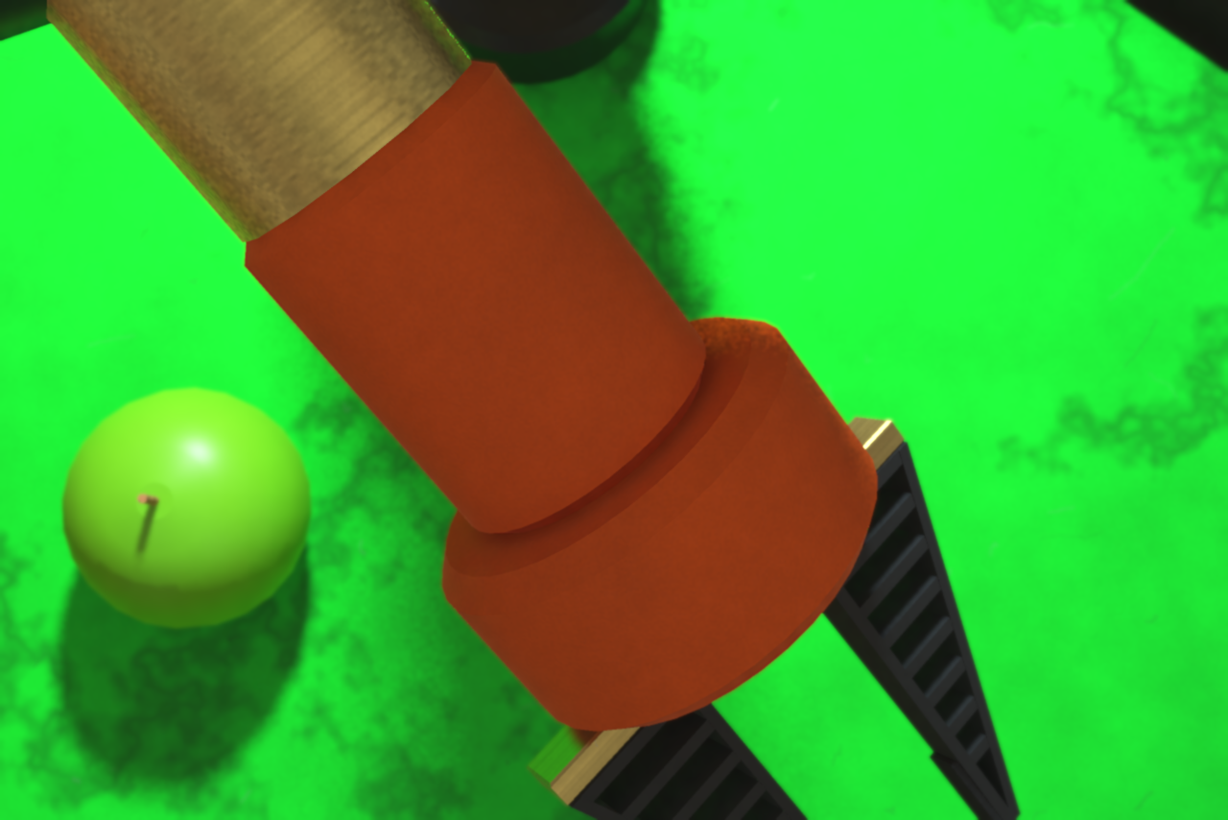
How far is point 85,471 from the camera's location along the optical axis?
0.384 m

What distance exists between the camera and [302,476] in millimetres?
406

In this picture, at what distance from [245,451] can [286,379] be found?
0.202 feet

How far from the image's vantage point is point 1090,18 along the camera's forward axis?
463 millimetres

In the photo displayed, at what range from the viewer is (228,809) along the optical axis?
16.89 inches

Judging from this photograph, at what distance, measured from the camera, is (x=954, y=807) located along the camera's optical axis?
43.0 cm

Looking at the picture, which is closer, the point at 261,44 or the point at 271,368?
the point at 261,44

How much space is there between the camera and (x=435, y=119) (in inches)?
8.42

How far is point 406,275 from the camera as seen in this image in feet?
0.706

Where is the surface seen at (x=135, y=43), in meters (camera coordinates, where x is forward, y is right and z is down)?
(0.205, -0.070, -0.054)

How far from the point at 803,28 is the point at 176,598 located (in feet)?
0.877

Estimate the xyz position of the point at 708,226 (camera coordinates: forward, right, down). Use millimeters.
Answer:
(453, 31, -60)

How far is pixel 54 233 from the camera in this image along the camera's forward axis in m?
0.452

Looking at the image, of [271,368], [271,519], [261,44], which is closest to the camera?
[261,44]

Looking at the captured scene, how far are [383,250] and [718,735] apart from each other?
117 millimetres

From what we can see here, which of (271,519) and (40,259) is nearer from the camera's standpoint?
(271,519)

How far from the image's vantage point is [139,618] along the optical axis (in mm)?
396

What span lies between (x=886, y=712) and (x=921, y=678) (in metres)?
0.145

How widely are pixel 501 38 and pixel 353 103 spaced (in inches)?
8.90

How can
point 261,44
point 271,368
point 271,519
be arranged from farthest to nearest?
point 271,368
point 271,519
point 261,44

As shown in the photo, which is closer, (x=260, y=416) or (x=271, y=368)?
(x=260, y=416)

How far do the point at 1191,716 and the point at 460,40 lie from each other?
309 mm

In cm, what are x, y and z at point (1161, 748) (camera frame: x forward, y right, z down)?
(43.3, 17.0, 10.5)
